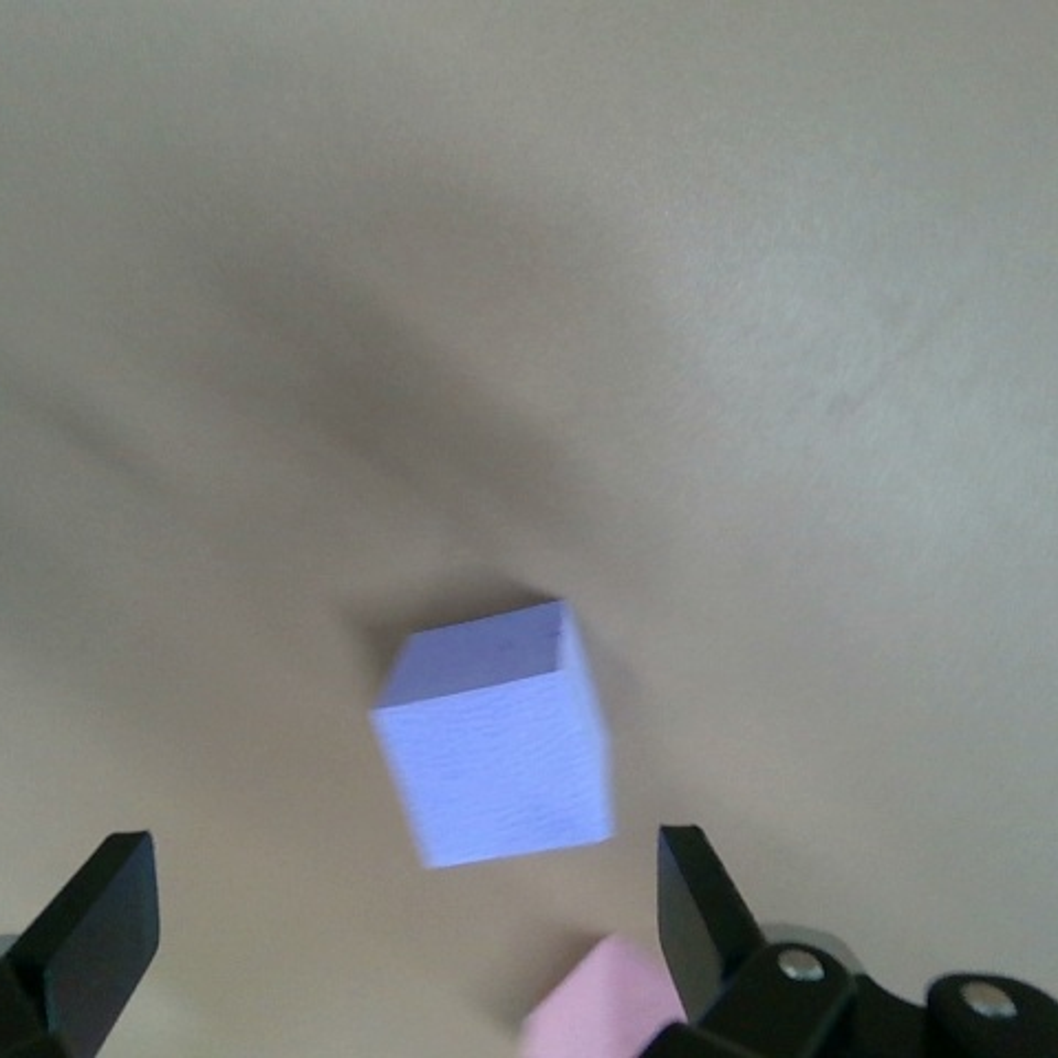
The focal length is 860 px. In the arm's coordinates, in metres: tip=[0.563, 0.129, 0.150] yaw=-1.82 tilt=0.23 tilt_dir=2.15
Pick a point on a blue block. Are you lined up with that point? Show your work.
Blue block: at (490, 732)
Going straight down, the gripper lands at: (496, 579)
Offset right in the picture: about 0.004 m
Offset up in the picture: about -0.031 m
Picture right, in the arm's axes = (cos(yaw), sin(yaw)) = (cos(-1.82), sin(-1.82)) = (-0.247, -0.969)
Picture up, in the arm's axes = (-sin(yaw), cos(yaw)) = (0.969, -0.247)
Move = offset right * picture right + offset up * picture up = 0.004 * (-0.247, -0.969) + (-0.031) * (0.969, -0.247) = (-0.031, 0.004) m
New position = tip + move = (0.563, 0.129) + (-0.031, 0.004) = (0.532, 0.133) m
Distance to move = sqrt((-0.031)^2 + 0.004^2) = 0.031 m
Lined up (within 0.02 m)? 0.031 >= 0.02, so no
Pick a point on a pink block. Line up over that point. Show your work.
Pink block: at (613, 1003)
Going straight down, the gripper lands at: (496, 579)
Offset right in the picture: about 0.047 m
Offset up in the picture: about -0.155 m
Picture right, in the arm's axes = (cos(yaw), sin(yaw)) = (cos(-1.82), sin(-1.82)) = (-0.247, -0.969)
Picture up, in the arm's axes = (-sin(yaw), cos(yaw)) = (0.969, -0.247)
Move = offset right * picture right + offset up * picture up = 0.047 * (-0.247, -0.969) + (-0.155) * (0.969, -0.247) = (-0.162, -0.007) m
New position = tip + move = (0.563, 0.129) + (-0.162, -0.007) = (0.401, 0.122) m
Distance to move = sqrt((-0.162)^2 + (-0.007)^2) = 0.162 m
Already lined up (within 0.02 m)? 0.162 >= 0.02, so no
